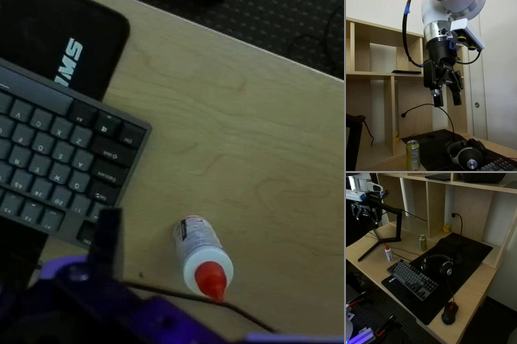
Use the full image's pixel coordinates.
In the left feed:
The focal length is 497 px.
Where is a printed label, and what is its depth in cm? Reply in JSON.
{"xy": [198, 237], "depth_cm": 43.9}
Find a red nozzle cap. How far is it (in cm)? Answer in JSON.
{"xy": [211, 279], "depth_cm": 39.0}
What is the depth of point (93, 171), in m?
0.458
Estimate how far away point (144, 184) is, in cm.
49.8
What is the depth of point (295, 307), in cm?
53.4
